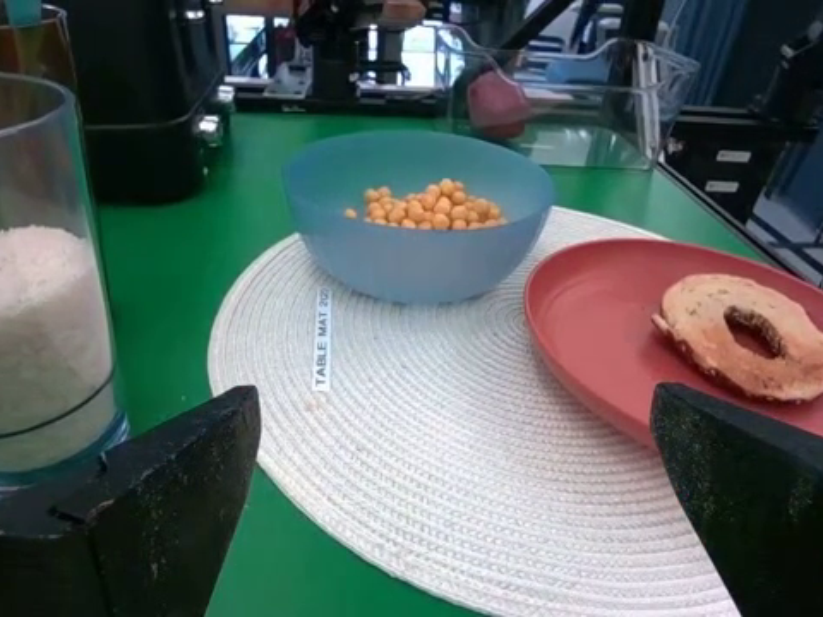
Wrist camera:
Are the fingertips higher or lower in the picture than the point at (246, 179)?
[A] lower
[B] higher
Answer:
A
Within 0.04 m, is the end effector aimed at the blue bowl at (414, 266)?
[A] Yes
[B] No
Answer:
A
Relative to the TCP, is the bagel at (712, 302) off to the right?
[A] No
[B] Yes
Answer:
B
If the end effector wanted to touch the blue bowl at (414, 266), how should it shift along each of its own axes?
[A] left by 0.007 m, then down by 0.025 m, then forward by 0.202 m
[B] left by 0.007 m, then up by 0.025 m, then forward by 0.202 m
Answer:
A
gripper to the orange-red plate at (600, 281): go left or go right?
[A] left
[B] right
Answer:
B
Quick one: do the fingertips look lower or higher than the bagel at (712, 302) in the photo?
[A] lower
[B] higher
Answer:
A
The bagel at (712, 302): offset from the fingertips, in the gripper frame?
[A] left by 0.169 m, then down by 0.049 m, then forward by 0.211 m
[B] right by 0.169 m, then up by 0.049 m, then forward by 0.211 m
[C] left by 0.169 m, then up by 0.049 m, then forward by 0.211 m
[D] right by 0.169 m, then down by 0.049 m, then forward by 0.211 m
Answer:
D
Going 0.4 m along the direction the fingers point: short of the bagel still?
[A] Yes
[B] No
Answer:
B
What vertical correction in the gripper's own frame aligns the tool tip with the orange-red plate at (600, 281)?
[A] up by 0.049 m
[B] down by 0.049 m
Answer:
B
